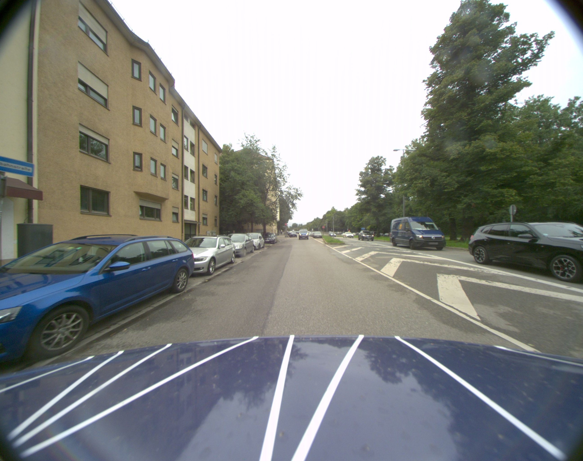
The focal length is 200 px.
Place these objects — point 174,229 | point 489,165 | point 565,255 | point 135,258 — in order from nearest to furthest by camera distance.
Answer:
point 135,258 < point 565,255 < point 174,229 < point 489,165

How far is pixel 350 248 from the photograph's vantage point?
1747cm

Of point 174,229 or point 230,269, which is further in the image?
point 174,229

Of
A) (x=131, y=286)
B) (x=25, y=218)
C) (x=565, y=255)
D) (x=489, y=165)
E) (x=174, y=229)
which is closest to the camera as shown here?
(x=131, y=286)

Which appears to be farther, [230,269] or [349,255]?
[349,255]

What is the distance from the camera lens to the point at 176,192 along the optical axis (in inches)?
677

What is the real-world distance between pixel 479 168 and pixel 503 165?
338cm

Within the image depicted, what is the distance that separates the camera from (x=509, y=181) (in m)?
15.6

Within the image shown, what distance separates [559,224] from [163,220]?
58.1 meters

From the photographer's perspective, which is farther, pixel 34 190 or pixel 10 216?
pixel 34 190

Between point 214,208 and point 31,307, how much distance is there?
25.0m

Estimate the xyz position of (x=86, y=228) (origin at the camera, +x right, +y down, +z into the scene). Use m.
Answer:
(-9.50, -0.19, 9.41)

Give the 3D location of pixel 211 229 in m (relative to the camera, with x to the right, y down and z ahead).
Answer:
(-9.99, -0.39, 25.37)

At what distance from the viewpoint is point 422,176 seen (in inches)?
717

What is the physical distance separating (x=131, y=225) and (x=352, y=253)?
14.0m

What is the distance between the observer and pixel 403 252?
1406 cm

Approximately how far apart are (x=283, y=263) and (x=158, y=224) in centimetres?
1027

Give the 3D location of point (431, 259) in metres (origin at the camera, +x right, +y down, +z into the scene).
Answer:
(7.20, 1.40, 10.62)

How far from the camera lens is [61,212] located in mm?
8413

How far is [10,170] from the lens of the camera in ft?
13.4

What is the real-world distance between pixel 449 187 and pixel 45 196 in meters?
24.1

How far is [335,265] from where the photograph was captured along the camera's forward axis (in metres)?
9.54

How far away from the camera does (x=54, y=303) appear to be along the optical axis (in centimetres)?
266
